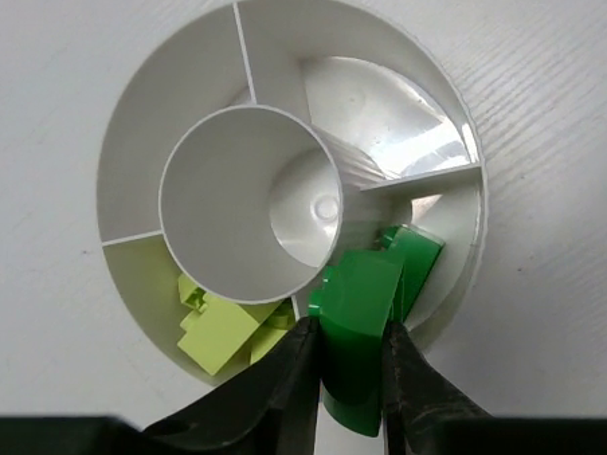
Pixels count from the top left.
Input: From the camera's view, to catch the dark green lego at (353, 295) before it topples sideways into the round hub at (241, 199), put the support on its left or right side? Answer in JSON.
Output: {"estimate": "left"}
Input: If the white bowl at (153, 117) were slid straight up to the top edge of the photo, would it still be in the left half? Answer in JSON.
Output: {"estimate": "yes"}
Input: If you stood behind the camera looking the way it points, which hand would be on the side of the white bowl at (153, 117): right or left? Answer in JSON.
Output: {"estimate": "left"}
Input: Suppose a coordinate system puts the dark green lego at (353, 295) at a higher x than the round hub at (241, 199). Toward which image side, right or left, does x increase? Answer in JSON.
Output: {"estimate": "right"}
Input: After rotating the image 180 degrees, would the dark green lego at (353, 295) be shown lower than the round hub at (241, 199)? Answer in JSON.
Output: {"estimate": "no"}
